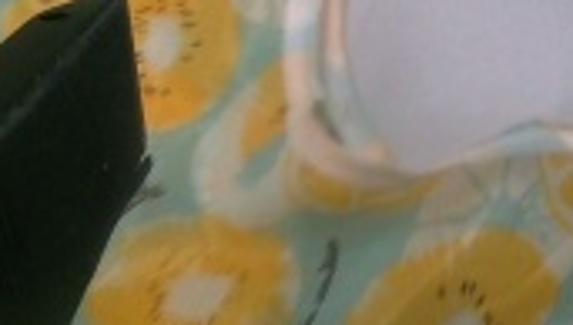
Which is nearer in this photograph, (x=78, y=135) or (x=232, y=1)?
(x=78, y=135)

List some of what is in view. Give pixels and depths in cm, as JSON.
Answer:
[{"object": "printed cloth", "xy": [202, 293], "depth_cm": 17.1}]

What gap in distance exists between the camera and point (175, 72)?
19.3 centimetres

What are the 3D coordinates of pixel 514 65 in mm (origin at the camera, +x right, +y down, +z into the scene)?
(61, -26, 187)

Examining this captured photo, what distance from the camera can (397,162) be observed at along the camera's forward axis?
18.0cm

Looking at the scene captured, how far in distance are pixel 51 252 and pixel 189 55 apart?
0.114 meters

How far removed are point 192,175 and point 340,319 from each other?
1.93 inches

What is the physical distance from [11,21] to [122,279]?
0.264 ft

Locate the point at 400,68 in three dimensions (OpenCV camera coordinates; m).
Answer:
(0.030, -0.025, 0.190)

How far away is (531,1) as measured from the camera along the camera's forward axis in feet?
0.635

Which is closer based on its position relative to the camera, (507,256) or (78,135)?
(78,135)

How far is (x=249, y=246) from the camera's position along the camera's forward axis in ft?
0.570

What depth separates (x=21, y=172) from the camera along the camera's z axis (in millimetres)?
79

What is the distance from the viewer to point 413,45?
7.54 inches

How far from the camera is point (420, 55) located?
19.0 cm

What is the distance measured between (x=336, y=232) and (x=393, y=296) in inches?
0.79

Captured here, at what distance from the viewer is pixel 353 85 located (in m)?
0.188
